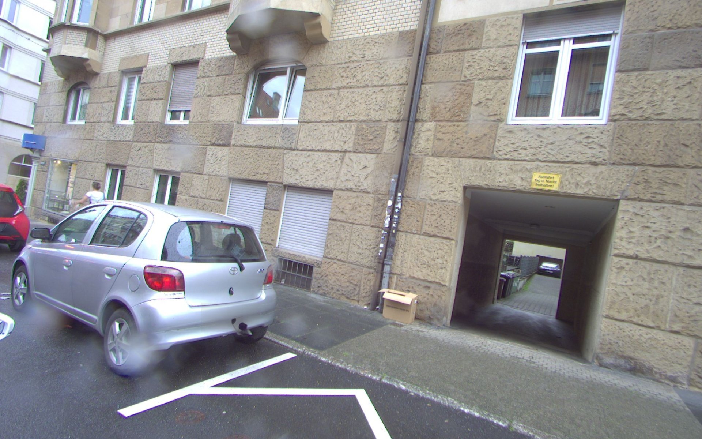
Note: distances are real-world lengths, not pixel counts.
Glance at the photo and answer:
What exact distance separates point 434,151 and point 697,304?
417 cm

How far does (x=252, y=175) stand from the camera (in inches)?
345

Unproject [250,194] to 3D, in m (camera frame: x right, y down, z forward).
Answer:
(-2.54, -0.84, 8.94)

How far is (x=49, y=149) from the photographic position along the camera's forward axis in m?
15.0

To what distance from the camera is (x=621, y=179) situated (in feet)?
16.7

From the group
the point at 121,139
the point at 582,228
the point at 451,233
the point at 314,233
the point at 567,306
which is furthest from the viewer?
the point at 567,306

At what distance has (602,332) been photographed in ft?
16.6

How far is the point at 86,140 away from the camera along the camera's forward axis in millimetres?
13347

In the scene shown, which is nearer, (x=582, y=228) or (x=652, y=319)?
(x=652, y=319)

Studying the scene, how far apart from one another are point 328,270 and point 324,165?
7.02 ft

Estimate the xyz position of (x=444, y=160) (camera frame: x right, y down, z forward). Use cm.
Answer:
(162, -117, 635)

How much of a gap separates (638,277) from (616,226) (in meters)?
0.77

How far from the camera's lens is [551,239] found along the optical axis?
13651 millimetres

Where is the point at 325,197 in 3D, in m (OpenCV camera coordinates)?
(-0.59, -0.67, 7.80)

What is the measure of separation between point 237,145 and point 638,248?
8.32 m

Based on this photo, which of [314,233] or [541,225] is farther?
[541,225]

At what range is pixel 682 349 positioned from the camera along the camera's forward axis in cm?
462

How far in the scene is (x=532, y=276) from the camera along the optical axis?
28019 millimetres

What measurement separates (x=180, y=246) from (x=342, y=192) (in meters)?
4.28

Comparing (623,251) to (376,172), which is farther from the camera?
(376,172)

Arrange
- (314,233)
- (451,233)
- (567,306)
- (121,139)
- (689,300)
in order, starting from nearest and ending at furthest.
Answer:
(689,300)
(451,233)
(314,233)
(121,139)
(567,306)

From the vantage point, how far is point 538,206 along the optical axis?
23.5 ft

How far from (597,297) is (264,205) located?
23.0 ft
